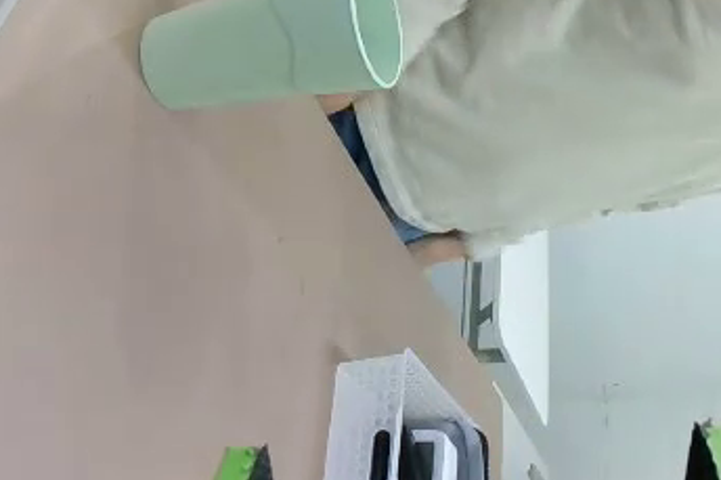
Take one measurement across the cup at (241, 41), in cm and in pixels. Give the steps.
Real size ≈ 17.5 cm
Endpoints: (139, 59), (399, 15)
Size in pixels = √((399 − 139)² + (59 − 15)²) = 264 px
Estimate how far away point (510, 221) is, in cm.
101.0
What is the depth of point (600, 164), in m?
0.903
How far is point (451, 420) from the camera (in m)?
0.856
